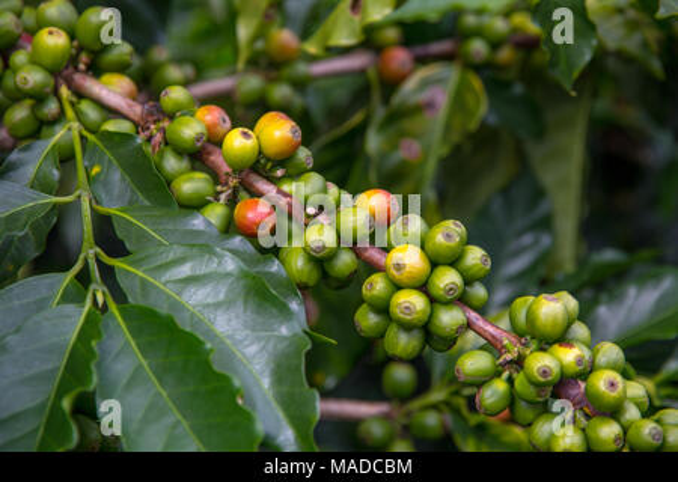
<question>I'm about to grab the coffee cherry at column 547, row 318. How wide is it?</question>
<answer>Roughly 1.3 centimeters.</answer>
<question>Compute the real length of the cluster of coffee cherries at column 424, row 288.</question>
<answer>Roughly 4.9 centimeters.</answer>
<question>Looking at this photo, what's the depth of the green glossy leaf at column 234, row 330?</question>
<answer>Roughly 31.1 centimeters.</answer>
